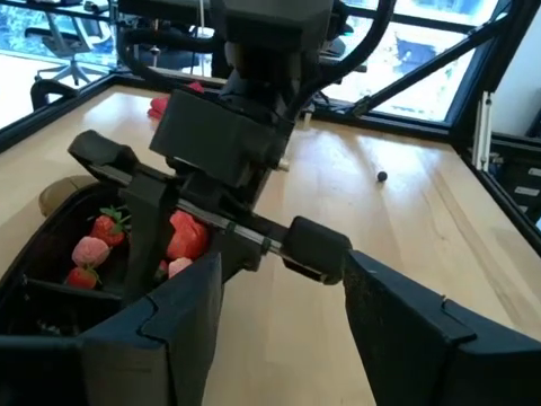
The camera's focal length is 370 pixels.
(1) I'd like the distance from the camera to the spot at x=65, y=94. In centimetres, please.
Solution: 61.9 centimetres
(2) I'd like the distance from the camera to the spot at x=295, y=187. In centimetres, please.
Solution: 52.2 centimetres
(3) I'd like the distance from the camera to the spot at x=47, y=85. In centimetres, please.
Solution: 61.0 centimetres
